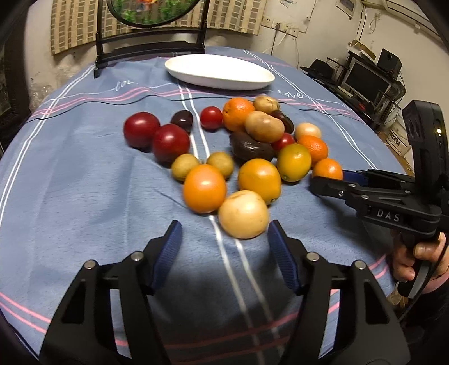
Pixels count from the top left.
depth from camera for the white oval dish
=> About 26.6 cm.
I need the width of the pale yellow fruit.
=> About 3.6 cm.
